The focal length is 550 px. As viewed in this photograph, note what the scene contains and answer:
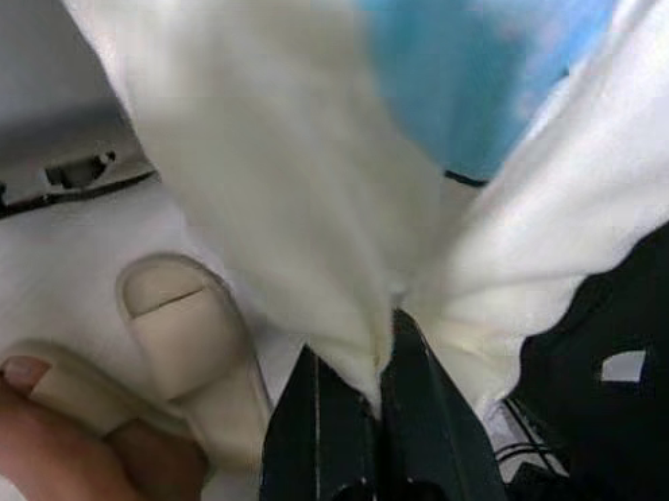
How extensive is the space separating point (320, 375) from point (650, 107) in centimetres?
8.1

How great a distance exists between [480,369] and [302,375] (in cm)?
6.1

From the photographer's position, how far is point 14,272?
1.794ft

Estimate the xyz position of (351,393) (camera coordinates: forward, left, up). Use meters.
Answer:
(0.075, -0.002, -0.020)

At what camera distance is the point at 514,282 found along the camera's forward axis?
119 mm

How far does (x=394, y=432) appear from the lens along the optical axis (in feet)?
0.23

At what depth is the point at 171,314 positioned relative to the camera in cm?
56.0

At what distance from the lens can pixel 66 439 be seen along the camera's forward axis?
0.50 m

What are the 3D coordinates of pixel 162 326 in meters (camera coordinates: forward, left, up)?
(0.566, 0.183, -0.081)

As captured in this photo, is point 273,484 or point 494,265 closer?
point 273,484

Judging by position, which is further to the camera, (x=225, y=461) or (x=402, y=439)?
(x=225, y=461)

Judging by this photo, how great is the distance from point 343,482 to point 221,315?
52.0 centimetres

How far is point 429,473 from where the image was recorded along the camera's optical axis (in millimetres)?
66

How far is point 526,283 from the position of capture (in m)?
0.12

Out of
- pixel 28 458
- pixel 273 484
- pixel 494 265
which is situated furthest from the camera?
pixel 28 458

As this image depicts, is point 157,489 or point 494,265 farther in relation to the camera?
point 157,489

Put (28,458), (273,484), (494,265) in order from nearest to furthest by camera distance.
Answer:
(273,484) → (494,265) → (28,458)

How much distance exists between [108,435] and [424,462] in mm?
565

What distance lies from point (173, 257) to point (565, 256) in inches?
20.07

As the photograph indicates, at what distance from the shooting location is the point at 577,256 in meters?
0.12

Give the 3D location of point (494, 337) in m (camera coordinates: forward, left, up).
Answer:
(0.123, -0.036, -0.019)

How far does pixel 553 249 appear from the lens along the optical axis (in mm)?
118

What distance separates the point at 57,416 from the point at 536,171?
0.54 meters
